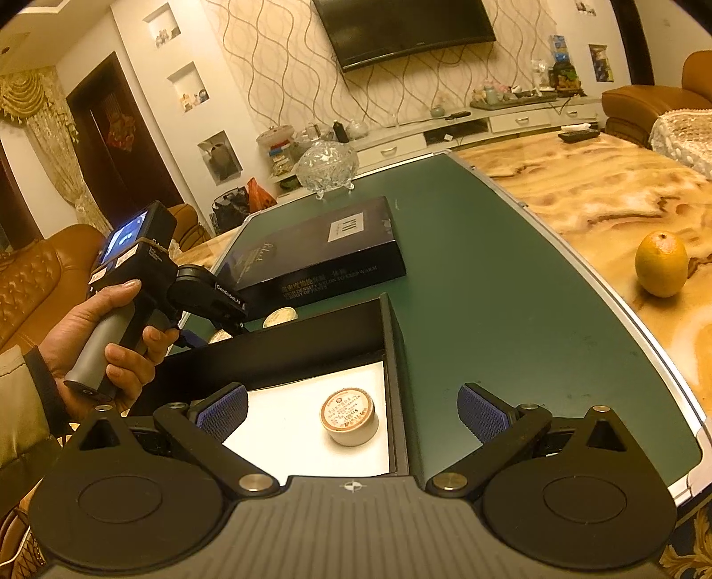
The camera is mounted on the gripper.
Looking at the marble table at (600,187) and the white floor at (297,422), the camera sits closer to the white floor.
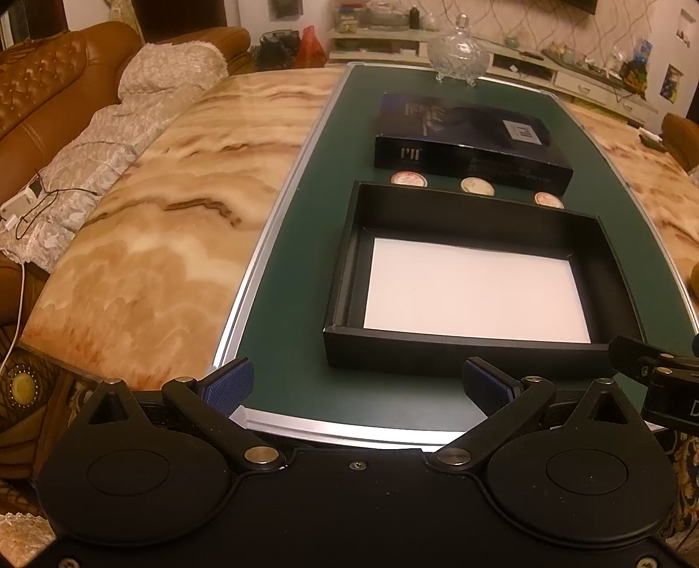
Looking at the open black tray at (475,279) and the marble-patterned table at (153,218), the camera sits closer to the open black tray.
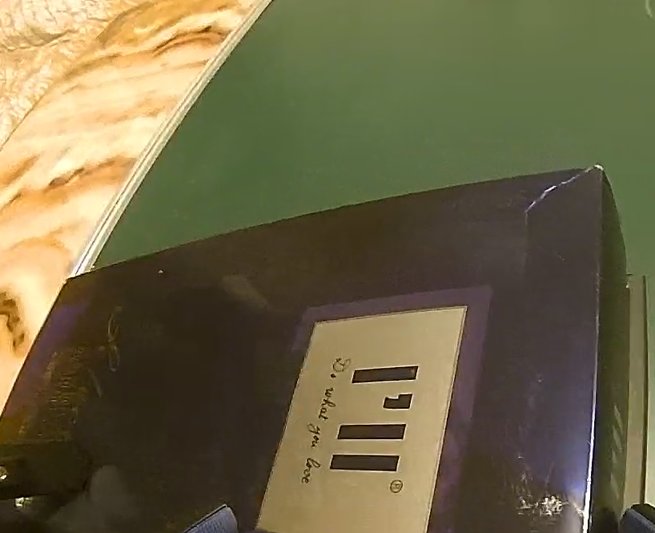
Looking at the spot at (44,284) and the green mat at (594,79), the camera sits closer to the green mat at (594,79).
